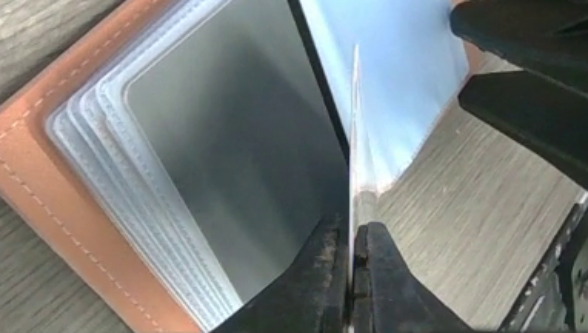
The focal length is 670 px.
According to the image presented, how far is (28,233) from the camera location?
0.137 metres

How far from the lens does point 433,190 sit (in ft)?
0.833

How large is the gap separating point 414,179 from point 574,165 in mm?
57

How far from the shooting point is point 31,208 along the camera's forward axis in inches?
5.17

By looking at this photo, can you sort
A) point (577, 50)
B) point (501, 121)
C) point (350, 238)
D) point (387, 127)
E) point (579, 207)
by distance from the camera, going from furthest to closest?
1. point (579, 207)
2. point (501, 121)
3. point (387, 127)
4. point (577, 50)
5. point (350, 238)

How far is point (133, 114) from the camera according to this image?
130mm

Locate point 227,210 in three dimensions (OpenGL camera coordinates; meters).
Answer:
(-0.015, -0.010, -0.153)

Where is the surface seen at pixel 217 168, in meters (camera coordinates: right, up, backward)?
(-0.016, 0.000, -0.148)

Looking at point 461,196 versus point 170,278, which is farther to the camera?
point 461,196

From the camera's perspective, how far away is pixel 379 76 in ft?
0.656

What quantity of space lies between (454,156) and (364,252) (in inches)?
6.21

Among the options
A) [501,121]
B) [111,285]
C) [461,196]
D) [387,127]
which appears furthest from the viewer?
[461,196]

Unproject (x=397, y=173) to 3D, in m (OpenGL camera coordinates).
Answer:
(0.035, -0.002, -0.223)

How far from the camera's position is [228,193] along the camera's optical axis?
15.3 centimetres

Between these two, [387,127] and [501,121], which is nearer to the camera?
[387,127]

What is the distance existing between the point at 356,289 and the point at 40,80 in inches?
2.78

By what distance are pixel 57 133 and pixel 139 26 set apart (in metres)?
0.029

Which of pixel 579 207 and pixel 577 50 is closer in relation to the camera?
pixel 577 50

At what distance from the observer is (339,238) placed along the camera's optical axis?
0.405 ft

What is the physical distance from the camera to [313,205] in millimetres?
177

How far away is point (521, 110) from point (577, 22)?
47mm

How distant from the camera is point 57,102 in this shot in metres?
0.128

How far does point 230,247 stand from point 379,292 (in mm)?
67
